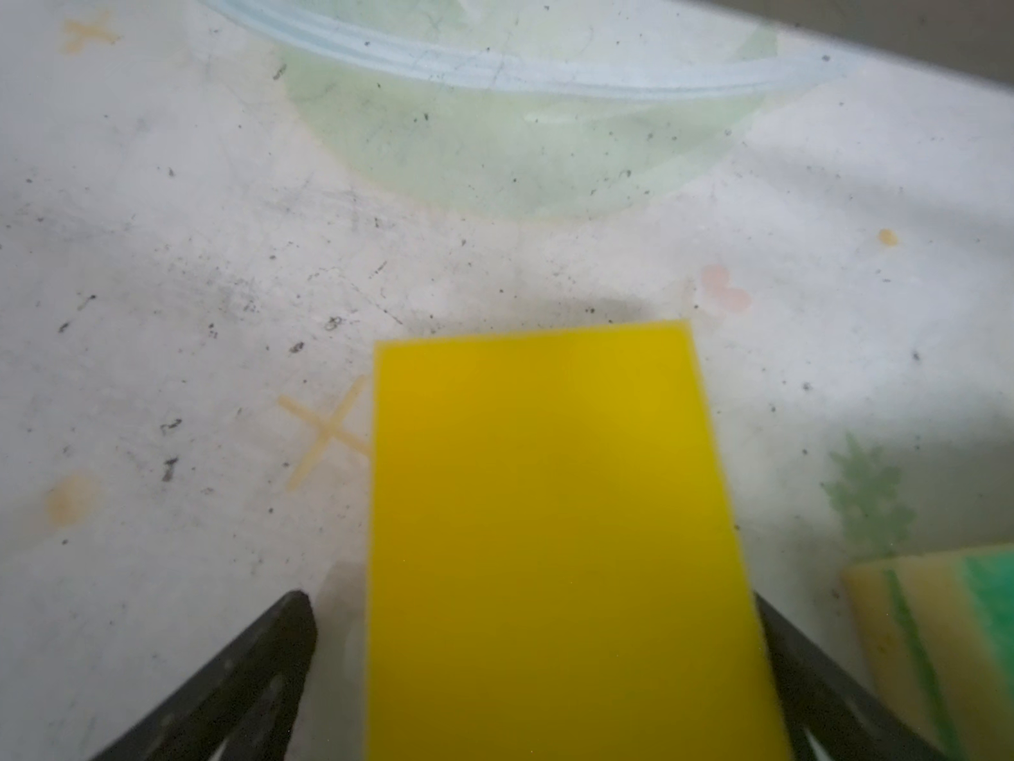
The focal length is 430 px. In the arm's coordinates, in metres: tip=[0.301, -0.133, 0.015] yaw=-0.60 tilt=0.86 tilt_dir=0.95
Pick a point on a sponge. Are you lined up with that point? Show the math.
Sponge: pixel (1006, 635)
Going straight down, the gripper lands at: (517, 622)
Offset right in the image ~ 0.071 m
Offset up in the image ~ 0.001 m
Image right, in the arm's axes = (cos(yaw), sin(yaw)) = (cos(-0.60), sin(-0.60)) = (0.825, -0.565)
Image up, in the arm's axes = (-sin(yaw), cos(yaw)) = (0.565, 0.825)
Move = offset right * image right + offset up * image up = 0.071 * (0.825, -0.565) + 0.001 * (0.565, 0.825) = (0.059, -0.039) m
Goal = tip + move = (0.301, -0.133) + (0.059, -0.039) = (0.360, -0.172) m
Length of the move = sqrt(0.059**2 + (-0.039)**2) = 0.071 m
Lined up (within 0.02 m)? 0.071 >= 0.02, so no
